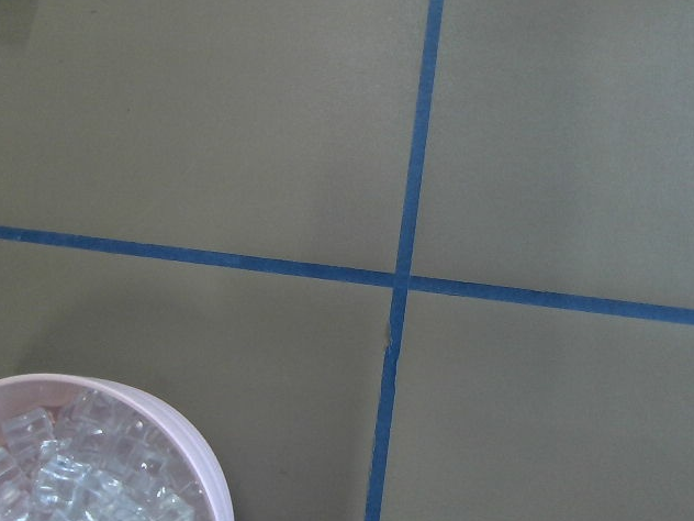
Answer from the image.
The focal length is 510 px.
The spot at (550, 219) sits 34.3cm from the camera.
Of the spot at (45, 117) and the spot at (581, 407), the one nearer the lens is the spot at (581, 407).
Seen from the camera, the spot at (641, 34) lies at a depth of 34.8cm.
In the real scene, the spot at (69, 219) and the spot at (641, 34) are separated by 43.1cm, point to point.
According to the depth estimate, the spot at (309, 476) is 34.6cm from the camera.
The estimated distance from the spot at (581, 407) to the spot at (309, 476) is 18.6cm.
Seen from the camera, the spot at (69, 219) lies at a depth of 38.1cm.
